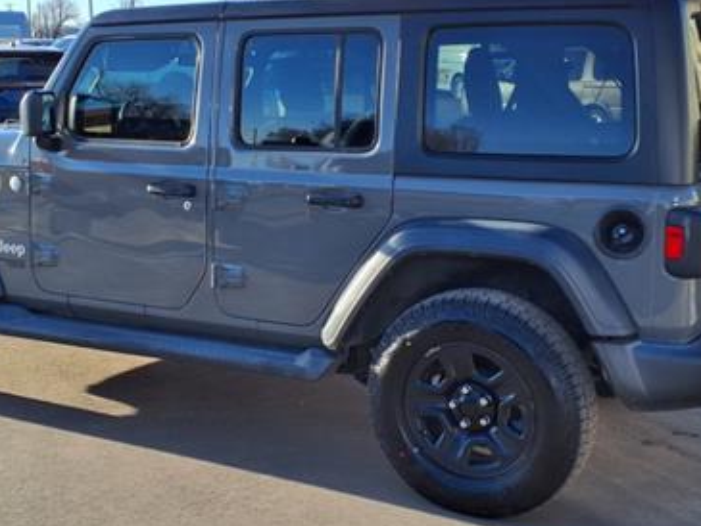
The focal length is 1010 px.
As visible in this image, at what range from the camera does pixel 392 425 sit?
154 inches

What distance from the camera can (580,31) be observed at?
11.9ft

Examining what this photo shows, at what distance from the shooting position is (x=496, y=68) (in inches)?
149

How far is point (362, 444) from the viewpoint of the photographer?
454cm

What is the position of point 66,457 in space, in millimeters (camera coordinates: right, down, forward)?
(-1217, 833, 4337)

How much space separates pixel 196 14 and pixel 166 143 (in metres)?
0.58

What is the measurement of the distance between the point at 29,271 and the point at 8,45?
9.75 metres

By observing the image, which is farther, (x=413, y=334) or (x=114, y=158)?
(x=114, y=158)

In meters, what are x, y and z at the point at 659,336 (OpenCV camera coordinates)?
(1.06, 0.25, 3.53)

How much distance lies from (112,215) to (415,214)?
1.49m

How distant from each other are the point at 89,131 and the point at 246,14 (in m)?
0.97

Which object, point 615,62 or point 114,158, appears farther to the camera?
point 114,158

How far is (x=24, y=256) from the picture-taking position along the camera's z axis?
4.82 metres

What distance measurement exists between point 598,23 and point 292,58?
1.27m

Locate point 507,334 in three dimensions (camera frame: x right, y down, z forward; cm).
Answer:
(56, 25, 363)

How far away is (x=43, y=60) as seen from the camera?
522 inches

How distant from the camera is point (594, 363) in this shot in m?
3.85

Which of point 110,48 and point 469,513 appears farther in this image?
point 110,48

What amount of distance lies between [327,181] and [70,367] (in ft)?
7.61

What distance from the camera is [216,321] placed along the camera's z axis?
438 centimetres

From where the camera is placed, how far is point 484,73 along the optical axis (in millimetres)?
3812
